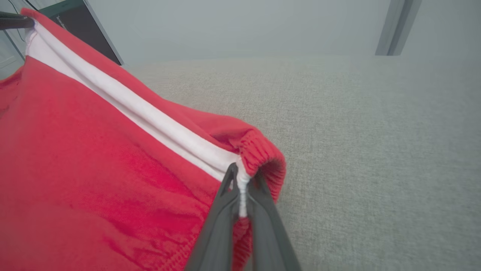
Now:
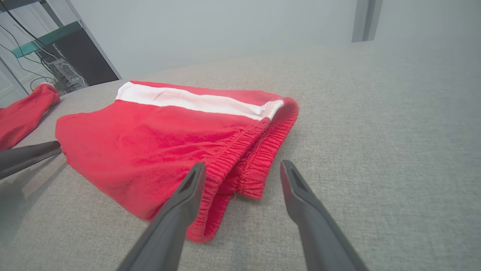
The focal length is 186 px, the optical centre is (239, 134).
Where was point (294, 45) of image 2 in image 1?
[311, 48]
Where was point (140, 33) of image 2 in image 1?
[144, 15]
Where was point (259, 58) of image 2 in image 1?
[269, 62]
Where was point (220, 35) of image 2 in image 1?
[230, 27]
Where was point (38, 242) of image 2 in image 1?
out of view
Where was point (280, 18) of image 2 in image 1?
[299, 15]
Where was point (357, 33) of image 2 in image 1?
[384, 43]
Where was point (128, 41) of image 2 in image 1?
[131, 22]
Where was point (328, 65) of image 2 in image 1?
[353, 85]
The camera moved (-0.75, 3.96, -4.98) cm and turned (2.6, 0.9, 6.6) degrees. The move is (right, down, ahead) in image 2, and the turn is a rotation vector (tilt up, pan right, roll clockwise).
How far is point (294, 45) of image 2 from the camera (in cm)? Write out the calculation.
In image 1: (311, 48)
Lens distortion: small
Corrected for the turn = (311, 48) rotated by (-2.6, -0.9, -6.6) degrees = (297, 51)
Parallax in y = 51 - 45 = 6 px, too small to triangulate
Depth by eye ≈ 60.0 cm
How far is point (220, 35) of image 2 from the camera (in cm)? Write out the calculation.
In image 1: (230, 27)
Lens distortion: small
Corrected for the turn = (230, 27) rotated by (-2.6, -0.9, -6.6) degrees = (216, 40)
Parallax in y = 40 - 35 = 5 px, too small to triangulate
Depth by eye ≈ 62.3 cm
